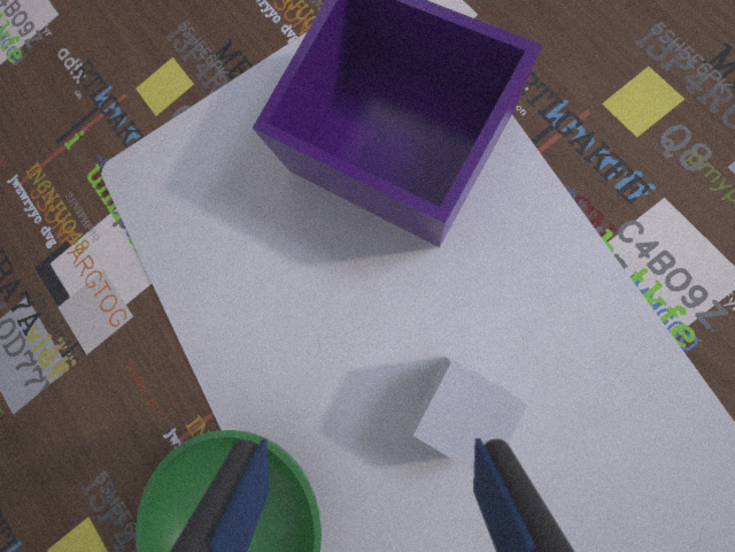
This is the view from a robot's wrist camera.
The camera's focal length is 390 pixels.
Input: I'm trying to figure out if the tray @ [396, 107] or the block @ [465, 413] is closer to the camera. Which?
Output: The block
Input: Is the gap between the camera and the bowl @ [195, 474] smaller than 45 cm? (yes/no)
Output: Yes
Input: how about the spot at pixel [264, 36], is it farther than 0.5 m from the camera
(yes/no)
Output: No
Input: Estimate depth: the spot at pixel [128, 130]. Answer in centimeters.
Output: 23.4 cm
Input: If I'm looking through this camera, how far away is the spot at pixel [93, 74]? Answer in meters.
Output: 0.242 m
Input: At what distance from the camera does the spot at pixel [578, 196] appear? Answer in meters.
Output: 0.193 m
